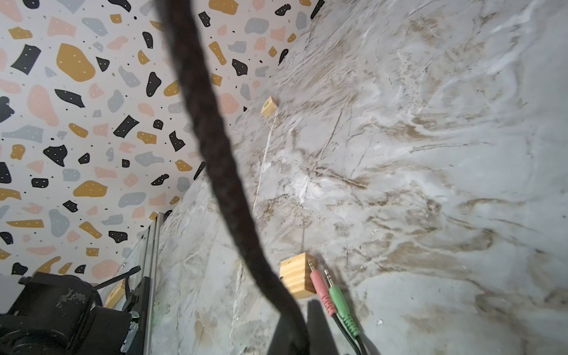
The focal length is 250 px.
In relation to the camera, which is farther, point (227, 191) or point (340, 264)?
point (340, 264)

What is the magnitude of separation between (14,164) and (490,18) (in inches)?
32.06

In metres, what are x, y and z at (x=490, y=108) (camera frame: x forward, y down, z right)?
(0.170, -0.047, 0.151)

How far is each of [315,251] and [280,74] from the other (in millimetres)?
425

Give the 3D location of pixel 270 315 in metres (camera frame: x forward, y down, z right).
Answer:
(0.230, 0.116, -0.011)

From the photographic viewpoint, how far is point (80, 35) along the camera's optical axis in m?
0.518

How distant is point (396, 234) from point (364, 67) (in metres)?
0.225

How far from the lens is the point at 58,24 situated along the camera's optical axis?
0.502m

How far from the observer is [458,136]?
0.178 meters

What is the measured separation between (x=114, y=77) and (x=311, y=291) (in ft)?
1.946

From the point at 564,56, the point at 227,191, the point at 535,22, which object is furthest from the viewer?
the point at 535,22

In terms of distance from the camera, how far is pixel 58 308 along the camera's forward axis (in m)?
0.336

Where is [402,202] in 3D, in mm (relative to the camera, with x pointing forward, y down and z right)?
(186, 18, 92)

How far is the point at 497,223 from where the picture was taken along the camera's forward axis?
0.445ft

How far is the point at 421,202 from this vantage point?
0.175 metres

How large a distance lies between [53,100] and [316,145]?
1.846ft

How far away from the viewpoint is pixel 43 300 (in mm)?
332

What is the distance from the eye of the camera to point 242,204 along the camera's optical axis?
2.29 inches

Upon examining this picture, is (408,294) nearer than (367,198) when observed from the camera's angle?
Yes

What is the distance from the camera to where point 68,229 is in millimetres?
625

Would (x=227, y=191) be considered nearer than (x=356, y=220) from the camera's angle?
Yes

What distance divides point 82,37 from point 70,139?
7.75 inches

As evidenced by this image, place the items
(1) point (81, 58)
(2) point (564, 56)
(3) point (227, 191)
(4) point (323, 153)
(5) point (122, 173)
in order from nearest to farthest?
(3) point (227, 191) → (2) point (564, 56) → (4) point (323, 153) → (1) point (81, 58) → (5) point (122, 173)
